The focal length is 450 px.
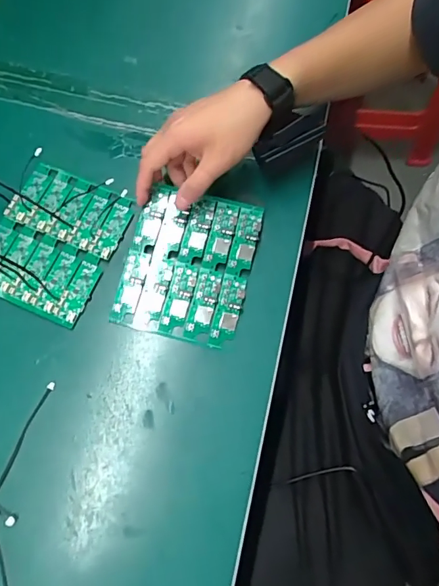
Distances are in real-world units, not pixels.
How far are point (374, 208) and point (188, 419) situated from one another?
390 mm

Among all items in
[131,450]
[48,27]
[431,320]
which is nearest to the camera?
[431,320]

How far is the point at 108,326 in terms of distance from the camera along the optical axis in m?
0.432

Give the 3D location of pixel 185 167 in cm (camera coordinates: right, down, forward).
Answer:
(-3.6, -13.2, 46.7)

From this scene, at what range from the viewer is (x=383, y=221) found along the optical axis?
0.602 meters

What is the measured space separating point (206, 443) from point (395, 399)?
169 millimetres

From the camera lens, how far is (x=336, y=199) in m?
0.641

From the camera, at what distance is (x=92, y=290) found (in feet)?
1.433

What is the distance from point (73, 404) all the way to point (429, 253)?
0.330 meters

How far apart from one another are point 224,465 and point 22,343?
8.55 inches

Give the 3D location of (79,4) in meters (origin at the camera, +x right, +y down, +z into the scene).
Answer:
(-0.288, -0.592, 0.879)

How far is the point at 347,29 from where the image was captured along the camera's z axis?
426 mm

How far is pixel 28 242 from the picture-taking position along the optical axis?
1.460 feet

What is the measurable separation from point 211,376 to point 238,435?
2.25 inches

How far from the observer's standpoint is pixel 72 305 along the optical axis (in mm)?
429

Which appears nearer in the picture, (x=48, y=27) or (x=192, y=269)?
(x=192, y=269)

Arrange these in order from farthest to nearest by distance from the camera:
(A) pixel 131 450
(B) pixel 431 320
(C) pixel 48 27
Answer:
(C) pixel 48 27, (A) pixel 131 450, (B) pixel 431 320

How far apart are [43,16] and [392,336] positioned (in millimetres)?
885

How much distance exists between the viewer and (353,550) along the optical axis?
49.0 cm

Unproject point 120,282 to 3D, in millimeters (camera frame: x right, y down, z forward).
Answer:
(-98, -10, 441)

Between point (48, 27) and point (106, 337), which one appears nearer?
point (106, 337)

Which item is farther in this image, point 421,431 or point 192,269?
point 192,269

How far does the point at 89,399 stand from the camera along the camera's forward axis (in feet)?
1.357
